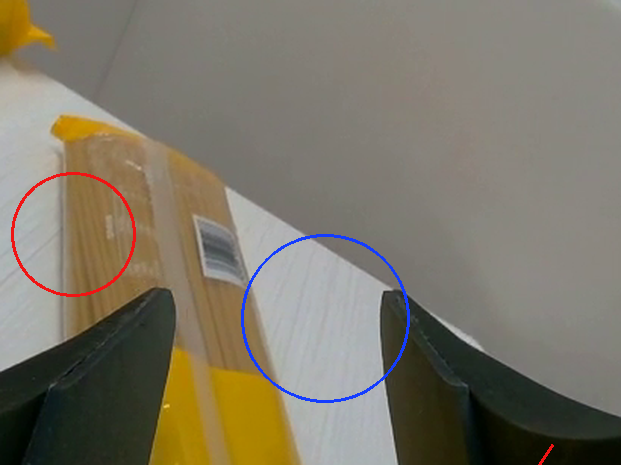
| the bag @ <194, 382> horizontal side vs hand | Left |
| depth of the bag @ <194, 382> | 17.7 cm |
